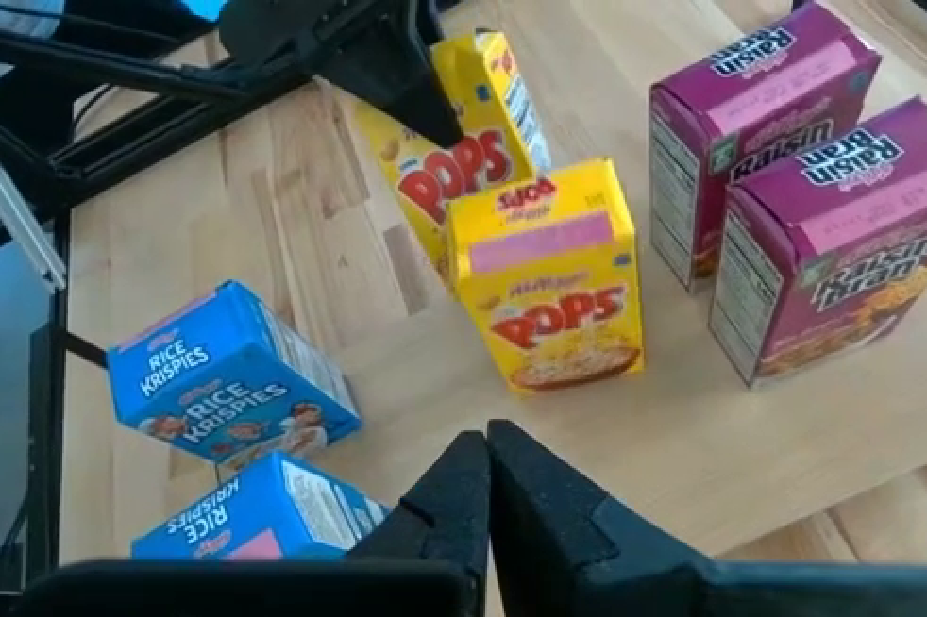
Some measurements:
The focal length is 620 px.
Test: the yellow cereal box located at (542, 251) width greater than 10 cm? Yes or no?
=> no
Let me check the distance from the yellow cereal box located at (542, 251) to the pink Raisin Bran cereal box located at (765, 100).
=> about 10.3 cm
